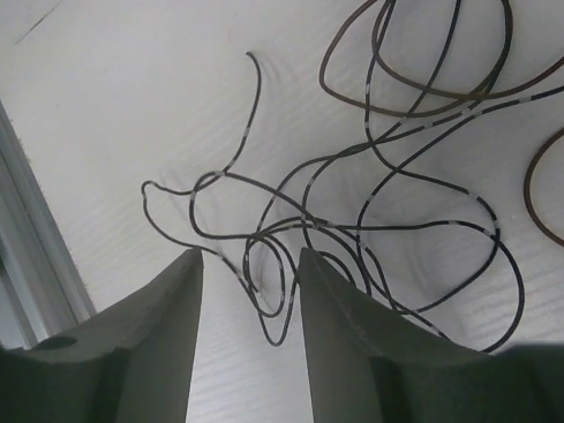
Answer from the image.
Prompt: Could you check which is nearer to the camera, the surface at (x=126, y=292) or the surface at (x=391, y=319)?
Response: surface at (x=391, y=319)

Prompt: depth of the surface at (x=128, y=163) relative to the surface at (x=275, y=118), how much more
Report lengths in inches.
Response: 1.1

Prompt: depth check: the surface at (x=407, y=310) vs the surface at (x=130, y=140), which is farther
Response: surface at (x=130, y=140)

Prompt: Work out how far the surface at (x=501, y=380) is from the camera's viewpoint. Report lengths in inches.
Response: 1.4

